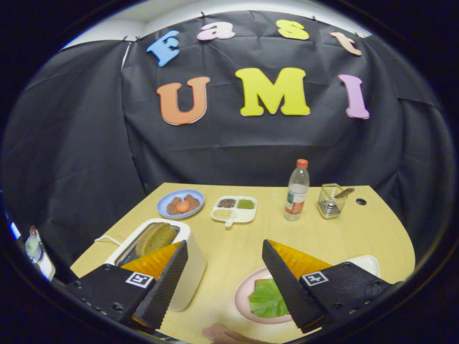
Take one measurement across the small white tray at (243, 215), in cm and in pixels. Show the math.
Physical span ≈ 16.4 cm
Edge pixels: (211, 211), (256, 211)
Apparent span = 256 − 211 = 45 px
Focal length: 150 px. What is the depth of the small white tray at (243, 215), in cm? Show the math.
Depth = focal length × physical span / apparent span = 150 × 16.4 / 45 = 54.7 cm
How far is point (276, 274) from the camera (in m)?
0.09
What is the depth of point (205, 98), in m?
0.71
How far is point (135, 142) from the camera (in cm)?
81.3
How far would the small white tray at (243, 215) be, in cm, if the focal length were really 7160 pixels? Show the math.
Depth = focal length × physical span / apparent span = 7160 × 16.4 / 45 = 2609.4 cm
